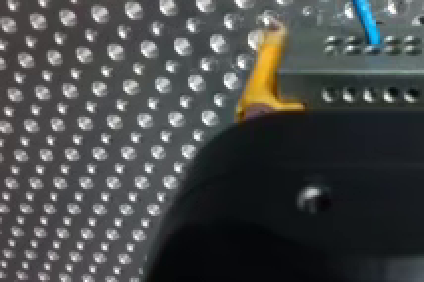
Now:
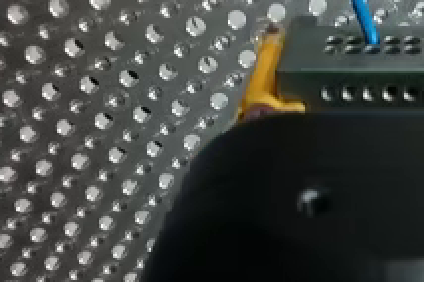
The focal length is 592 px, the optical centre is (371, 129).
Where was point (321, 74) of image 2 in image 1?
moved
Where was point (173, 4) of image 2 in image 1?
out of view
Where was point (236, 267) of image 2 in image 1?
on the gripper
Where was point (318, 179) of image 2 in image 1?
on the gripper
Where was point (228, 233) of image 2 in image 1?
on the gripper
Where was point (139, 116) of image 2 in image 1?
out of view
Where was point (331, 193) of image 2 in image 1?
on the gripper
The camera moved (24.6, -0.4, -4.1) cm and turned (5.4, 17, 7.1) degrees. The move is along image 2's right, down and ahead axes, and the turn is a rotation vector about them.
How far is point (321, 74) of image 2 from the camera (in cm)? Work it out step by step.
Same point in image 1: it moved, so can't triangulate
Depth by eye ≈ 11.9 cm
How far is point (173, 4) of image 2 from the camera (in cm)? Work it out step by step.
Same point in image 1: out of view, so can't triangulate
Depth by eye ≈ 28.8 cm
